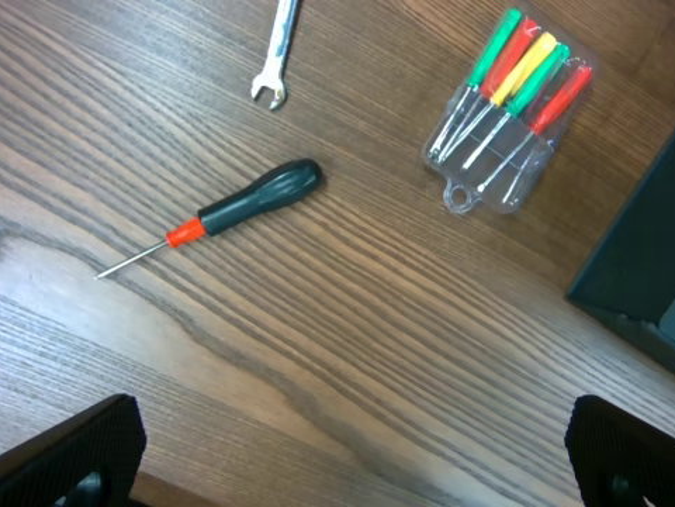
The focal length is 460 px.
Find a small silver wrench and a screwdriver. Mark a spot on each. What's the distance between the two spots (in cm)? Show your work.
Small silver wrench: pixel (269, 79), depth ~ 27.0 cm
Screwdriver: pixel (291, 180), depth ~ 26.4 cm
Difference in the image plane ~ 6.3 cm
Depth difference = 27.0 - 26.4 = 0.6 cm
Distance = sqrt(difference in the image plane**2 + depth difference**2) = sqrt(6.3**2 + 0.6**2) = 6.3 cm
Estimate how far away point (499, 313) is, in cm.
31.0
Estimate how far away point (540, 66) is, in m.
0.278
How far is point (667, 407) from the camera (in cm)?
33.5
